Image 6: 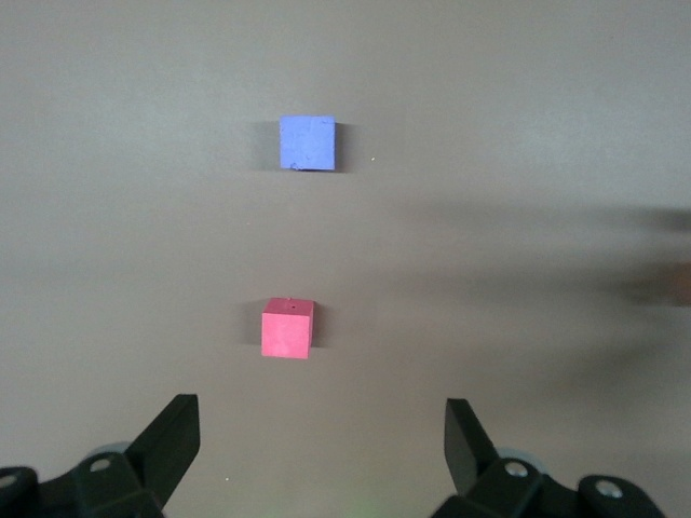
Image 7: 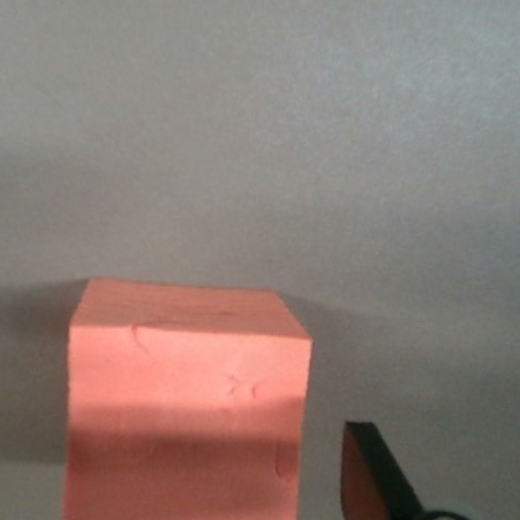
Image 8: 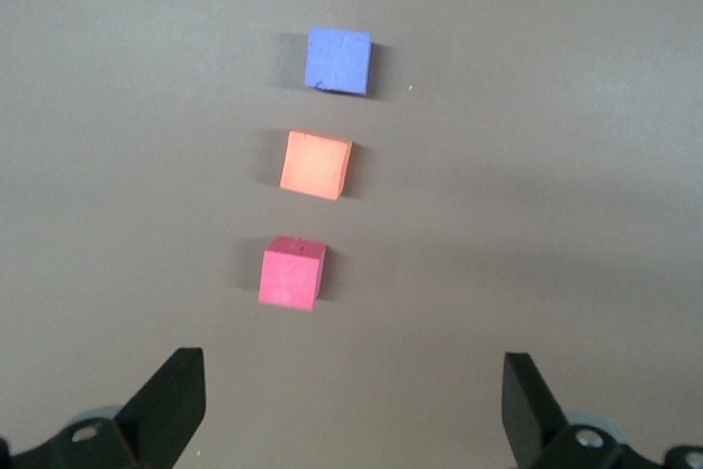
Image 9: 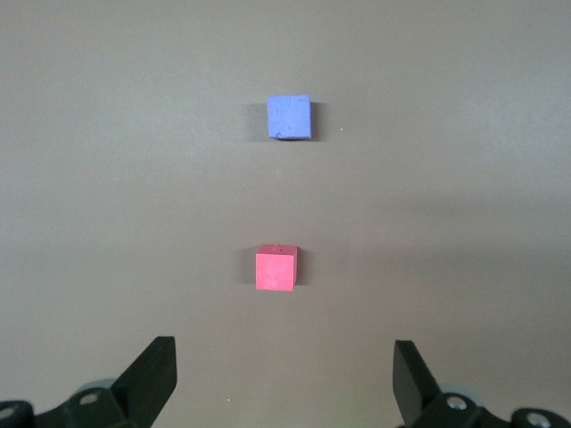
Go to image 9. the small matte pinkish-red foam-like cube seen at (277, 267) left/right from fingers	39 millimetres left
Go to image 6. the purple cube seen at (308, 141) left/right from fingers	37 millimetres left
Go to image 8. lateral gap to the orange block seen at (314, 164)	65 millimetres left
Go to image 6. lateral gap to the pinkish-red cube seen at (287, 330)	68 millimetres left
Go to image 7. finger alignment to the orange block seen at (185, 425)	7 millimetres right, 15 millimetres up
